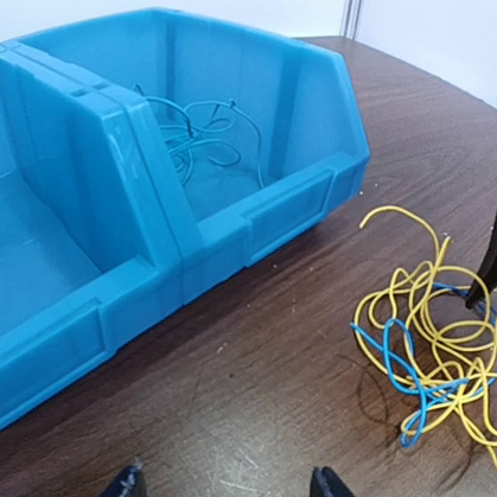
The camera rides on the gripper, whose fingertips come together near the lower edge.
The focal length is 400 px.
In the wrist view, the vertical jog that puts the tool tip in line with the blue bin at (21,227) is 1.5cm up.
Looking down the gripper's axis, the fingertips are behind the blue bin at (21,227) by 18.5cm.
The sideways correction needed to align the end effector with the blue bin at (21,227) is 14.5cm to the left.
